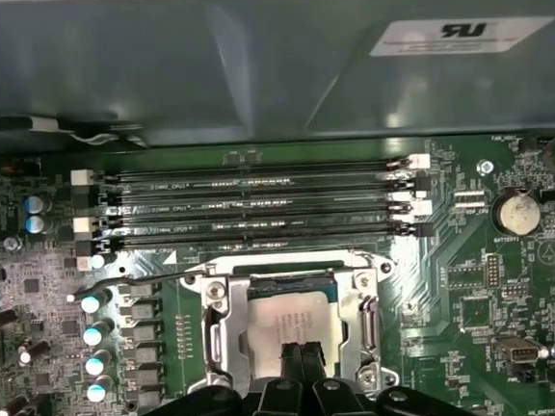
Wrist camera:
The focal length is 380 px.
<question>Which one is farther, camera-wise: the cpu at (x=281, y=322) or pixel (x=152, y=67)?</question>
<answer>That's the cpu at (x=281, y=322).</answer>
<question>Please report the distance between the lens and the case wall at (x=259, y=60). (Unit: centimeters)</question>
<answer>Roughly 8.6 centimeters from the viewpoint.</answer>
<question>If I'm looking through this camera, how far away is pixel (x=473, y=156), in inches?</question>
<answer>Around 7.5 inches.</answer>
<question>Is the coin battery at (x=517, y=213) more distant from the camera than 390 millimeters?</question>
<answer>no</answer>
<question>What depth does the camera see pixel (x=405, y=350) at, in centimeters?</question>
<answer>Depth: 18.9 centimeters.</answer>
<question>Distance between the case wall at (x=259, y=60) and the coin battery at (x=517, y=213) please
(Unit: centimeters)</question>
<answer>roughly 16.0 centimeters</answer>
